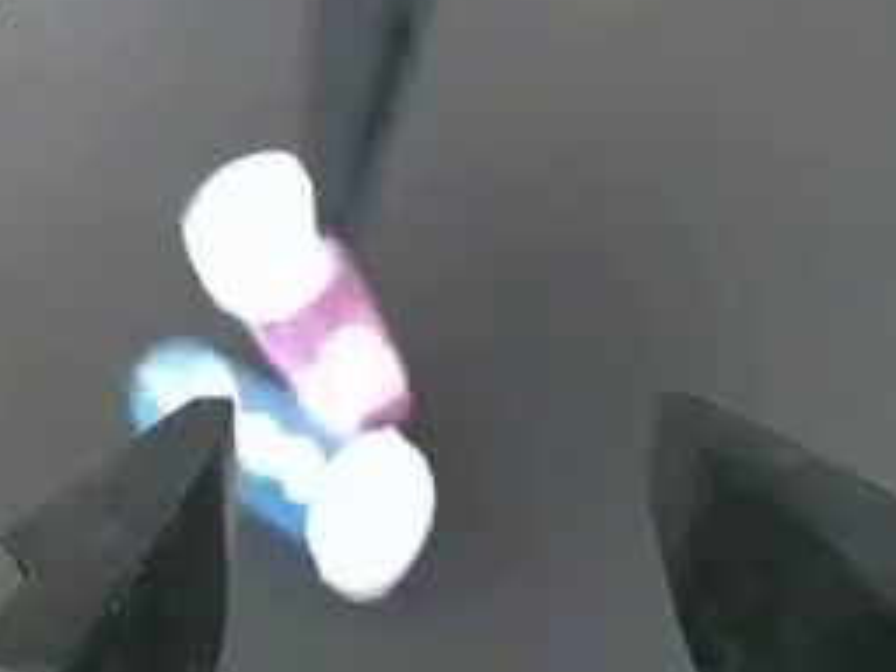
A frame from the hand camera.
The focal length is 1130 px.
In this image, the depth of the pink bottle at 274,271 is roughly 190 millimeters.
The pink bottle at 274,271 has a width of 21 millimeters.
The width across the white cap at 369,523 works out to 29 millimeters.
